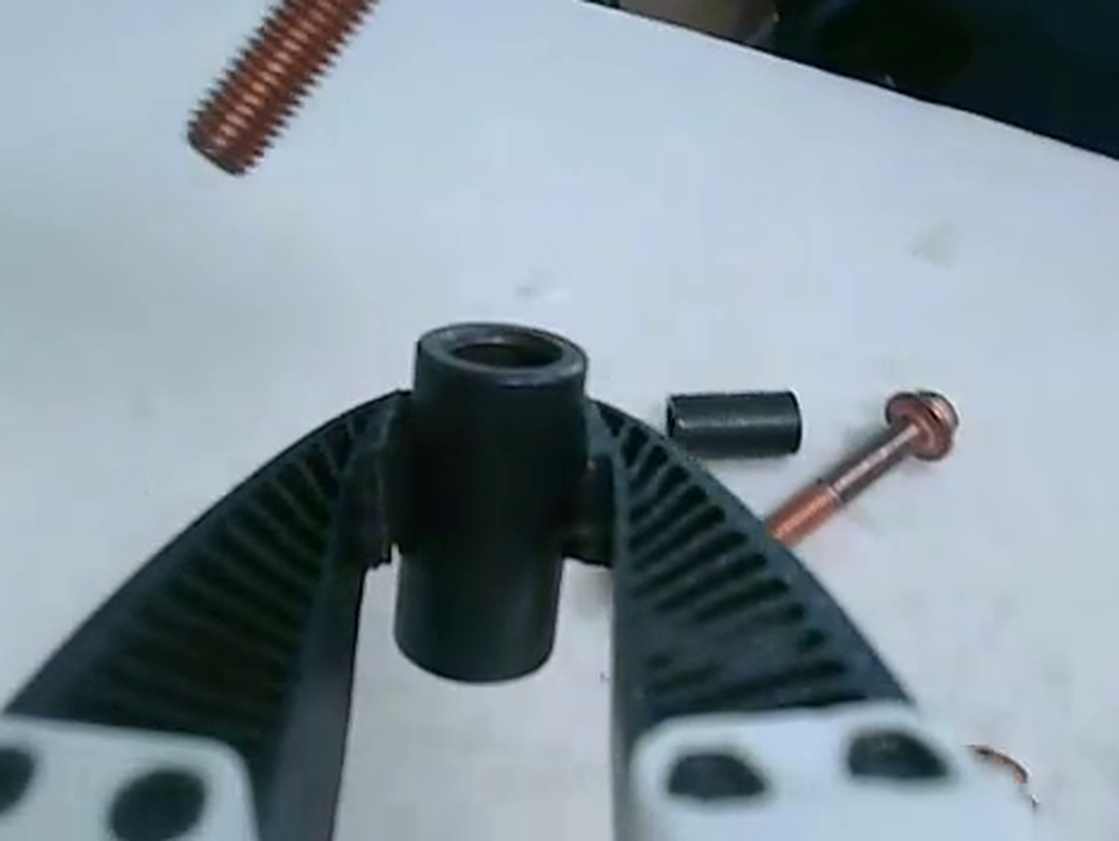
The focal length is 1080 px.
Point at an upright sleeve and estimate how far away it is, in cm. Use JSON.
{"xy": [488, 505], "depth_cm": 12.1}
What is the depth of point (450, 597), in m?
0.125
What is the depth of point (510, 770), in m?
0.235
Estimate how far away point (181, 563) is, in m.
0.099
